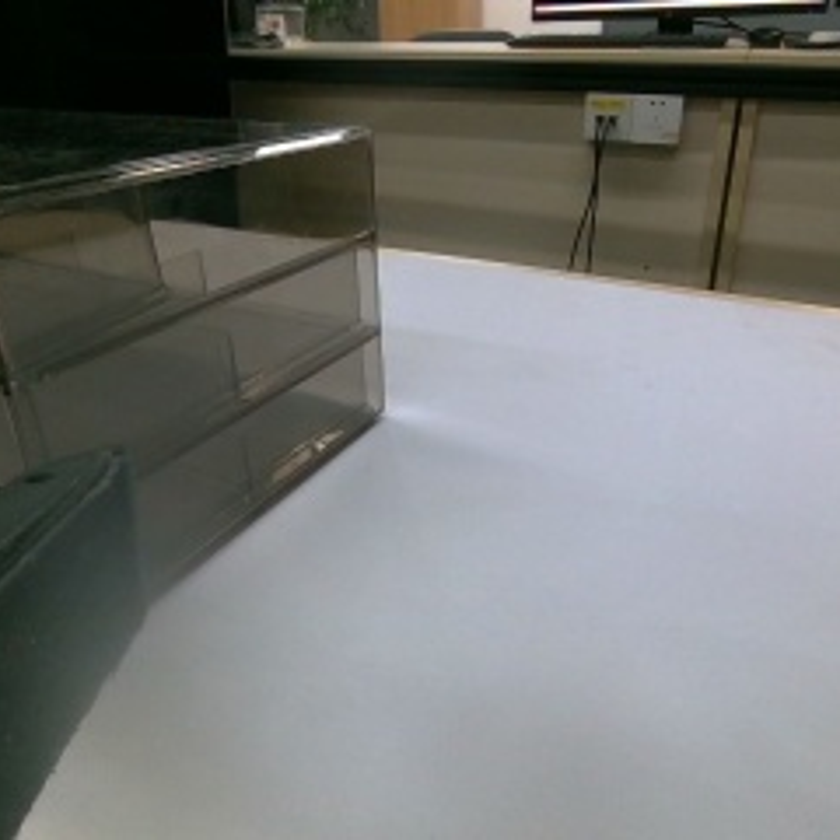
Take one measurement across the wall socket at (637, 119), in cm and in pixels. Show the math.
Real size ≈ 13.4 cm
Edge pixels: (585, 117), (683, 121)
Size in pixels = √((683 - 585)² + (121 - 117)²) = 98 px
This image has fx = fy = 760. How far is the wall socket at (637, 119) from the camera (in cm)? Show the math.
Distance from the camera = focal length × real size / size in pixels = 760 × 13.4 / 98 = 103.9 cm
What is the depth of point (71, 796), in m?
0.147
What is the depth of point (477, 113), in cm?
115.0
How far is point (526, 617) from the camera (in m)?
0.196
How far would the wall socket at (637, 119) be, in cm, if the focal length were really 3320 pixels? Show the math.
Distance from the camera = focal length × real size / size in pixels = 3320 × 13.4 / 98 = 454.0 cm
